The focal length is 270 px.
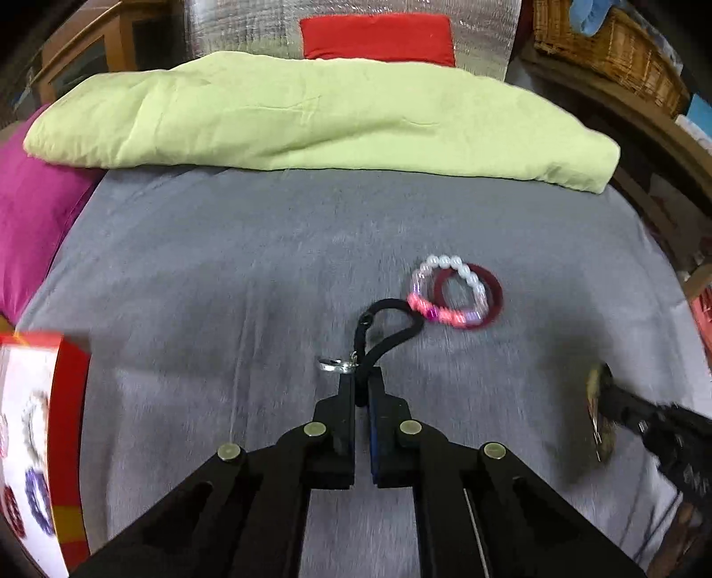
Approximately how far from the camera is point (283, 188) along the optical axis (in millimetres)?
223

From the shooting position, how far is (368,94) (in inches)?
8.26

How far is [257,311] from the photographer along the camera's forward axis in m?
0.153

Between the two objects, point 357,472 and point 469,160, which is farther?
point 469,160

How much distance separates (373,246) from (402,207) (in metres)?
0.054

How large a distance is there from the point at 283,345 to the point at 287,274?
0.048 meters

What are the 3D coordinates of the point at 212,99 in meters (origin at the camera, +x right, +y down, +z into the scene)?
(-0.133, -0.191, 0.173)

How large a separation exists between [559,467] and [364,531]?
109 mm

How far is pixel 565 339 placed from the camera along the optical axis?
144 mm

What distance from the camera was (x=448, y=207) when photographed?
21.4 centimetres

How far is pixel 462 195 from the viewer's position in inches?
8.97

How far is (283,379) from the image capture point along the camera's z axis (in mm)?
132

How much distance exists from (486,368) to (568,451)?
7.6 cm

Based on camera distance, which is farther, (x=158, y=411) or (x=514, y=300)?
(x=514, y=300)

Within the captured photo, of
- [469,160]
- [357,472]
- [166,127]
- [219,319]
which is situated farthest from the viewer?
[469,160]

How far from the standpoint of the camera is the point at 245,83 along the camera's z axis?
0.179 meters

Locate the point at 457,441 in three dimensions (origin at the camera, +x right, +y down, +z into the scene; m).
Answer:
(0.049, 0.065, 0.113)

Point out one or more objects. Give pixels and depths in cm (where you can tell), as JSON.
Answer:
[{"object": "bed", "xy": [222, 276], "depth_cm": 16.6}, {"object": "pink-and-white bead bracelet", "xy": [447, 293]}, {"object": "black cord bracelet", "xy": [388, 331]}]
